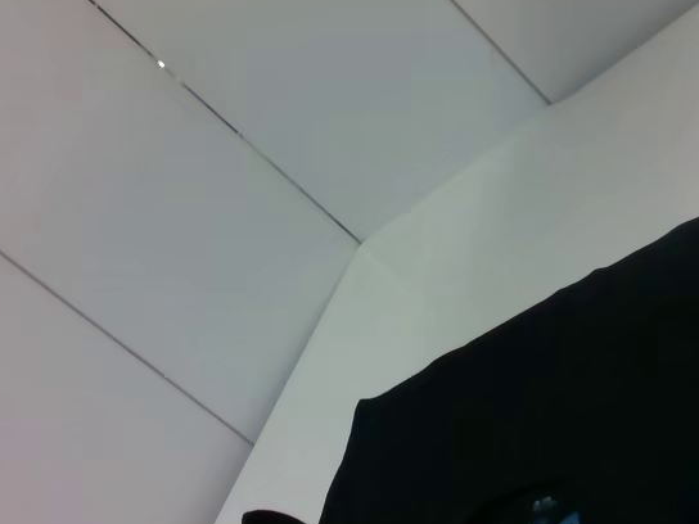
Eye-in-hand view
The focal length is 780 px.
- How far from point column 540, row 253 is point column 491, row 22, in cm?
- 34 centimetres
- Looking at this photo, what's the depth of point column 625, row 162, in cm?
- 71 centimetres
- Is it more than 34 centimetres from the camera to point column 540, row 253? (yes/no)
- yes
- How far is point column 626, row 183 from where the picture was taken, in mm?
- 685 millimetres
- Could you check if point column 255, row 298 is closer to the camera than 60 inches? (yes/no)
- yes
